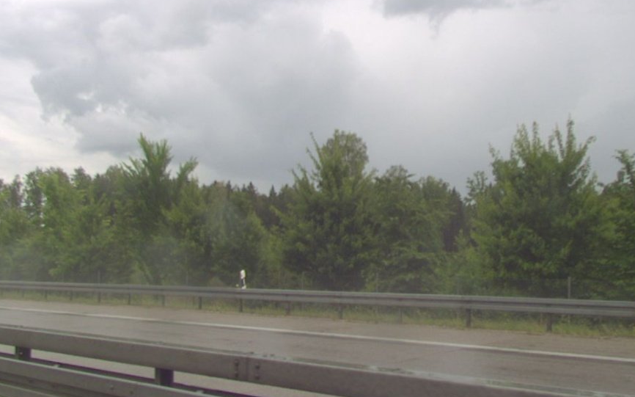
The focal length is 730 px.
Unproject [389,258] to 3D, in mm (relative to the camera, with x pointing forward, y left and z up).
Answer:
(23859, -2358, -1927)

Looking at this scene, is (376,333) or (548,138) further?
(548,138)

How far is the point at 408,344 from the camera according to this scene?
47.6 feet

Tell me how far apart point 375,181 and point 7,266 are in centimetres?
2146

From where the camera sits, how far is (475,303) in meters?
17.1

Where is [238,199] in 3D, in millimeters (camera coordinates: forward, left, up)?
(28519, 3080, -44)

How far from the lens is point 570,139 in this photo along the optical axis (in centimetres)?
1958

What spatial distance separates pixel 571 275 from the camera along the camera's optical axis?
18.8 meters

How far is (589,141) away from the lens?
1946 centimetres

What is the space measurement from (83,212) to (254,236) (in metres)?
10.9

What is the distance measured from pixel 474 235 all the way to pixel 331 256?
546cm

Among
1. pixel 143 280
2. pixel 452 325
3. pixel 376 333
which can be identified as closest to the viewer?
pixel 376 333

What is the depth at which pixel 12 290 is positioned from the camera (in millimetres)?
32112

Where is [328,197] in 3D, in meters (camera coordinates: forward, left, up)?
(23.84, -0.34, 0.01)

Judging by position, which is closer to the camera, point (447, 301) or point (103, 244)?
point (447, 301)

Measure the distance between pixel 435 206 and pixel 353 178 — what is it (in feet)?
9.62

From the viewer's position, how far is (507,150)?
20.3 metres

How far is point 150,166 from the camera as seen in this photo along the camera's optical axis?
3069 centimetres

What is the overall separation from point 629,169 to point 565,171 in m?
1.57

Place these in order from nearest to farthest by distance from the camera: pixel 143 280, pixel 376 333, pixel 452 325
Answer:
pixel 376 333
pixel 452 325
pixel 143 280

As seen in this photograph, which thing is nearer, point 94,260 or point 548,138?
point 548,138

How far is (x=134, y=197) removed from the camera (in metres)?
31.3

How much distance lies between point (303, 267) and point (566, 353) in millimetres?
13022
